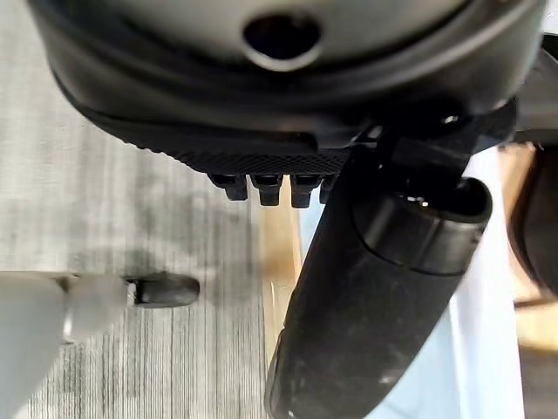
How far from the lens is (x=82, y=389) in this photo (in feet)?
1.630

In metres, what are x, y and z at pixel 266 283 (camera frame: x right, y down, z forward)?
(-0.057, 0.147, 0.615)

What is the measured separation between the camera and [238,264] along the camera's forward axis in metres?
0.598

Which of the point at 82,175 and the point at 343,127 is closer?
the point at 343,127

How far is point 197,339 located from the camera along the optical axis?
561mm

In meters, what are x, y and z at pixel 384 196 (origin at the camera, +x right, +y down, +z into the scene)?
(0.024, -0.006, 0.067)

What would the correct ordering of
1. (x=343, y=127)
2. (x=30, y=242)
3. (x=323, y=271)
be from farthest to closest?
(x=30, y=242) → (x=323, y=271) → (x=343, y=127)

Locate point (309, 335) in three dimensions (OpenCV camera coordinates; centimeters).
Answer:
(0.6, 3.8, 8.8)

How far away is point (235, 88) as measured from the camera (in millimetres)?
51

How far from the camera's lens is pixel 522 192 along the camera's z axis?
25.5 centimetres

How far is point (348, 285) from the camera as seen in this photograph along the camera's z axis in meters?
0.077

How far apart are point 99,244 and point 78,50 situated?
594 millimetres

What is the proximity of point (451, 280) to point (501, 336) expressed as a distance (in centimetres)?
12.7

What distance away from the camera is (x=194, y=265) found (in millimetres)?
570

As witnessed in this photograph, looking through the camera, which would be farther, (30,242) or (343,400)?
(30,242)

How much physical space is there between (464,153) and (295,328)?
0.241 ft

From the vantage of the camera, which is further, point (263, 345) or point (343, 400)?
point (263, 345)

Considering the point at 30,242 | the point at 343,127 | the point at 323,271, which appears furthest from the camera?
the point at 30,242

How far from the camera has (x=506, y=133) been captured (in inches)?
2.37

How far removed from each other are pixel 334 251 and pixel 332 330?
1.01 inches

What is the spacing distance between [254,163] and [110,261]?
563 mm

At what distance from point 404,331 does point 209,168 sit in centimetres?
8.5

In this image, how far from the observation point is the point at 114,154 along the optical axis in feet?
1.803
